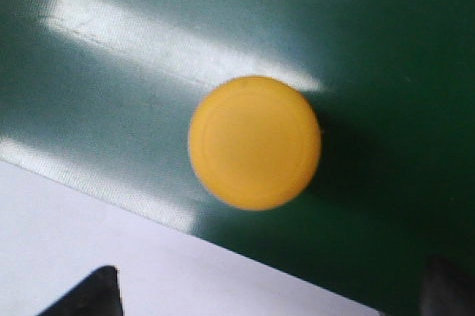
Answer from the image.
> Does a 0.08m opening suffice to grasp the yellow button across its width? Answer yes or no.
yes
